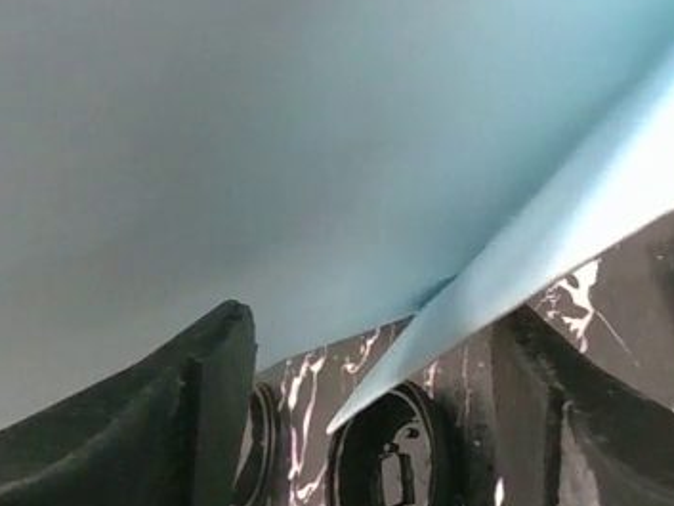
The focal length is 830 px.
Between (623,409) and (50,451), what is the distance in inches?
2.41

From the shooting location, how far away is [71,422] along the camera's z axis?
0.093 meters

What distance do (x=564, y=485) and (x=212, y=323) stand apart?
6.9cm

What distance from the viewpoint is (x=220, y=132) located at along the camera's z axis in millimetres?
116

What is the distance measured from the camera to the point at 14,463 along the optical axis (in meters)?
0.081

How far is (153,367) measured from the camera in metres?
0.112

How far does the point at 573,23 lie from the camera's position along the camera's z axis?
0.118m

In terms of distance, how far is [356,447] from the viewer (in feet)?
1.368

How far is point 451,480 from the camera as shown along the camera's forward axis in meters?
0.368

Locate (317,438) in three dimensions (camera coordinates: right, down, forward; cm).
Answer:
(-1.0, 10.9, 49.5)

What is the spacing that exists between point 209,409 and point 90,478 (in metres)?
0.039

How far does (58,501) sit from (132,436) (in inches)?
0.81

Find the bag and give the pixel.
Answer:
(170, 100)

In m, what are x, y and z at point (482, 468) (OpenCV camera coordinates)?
(0.062, 0.092, 0.352)

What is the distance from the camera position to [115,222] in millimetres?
124
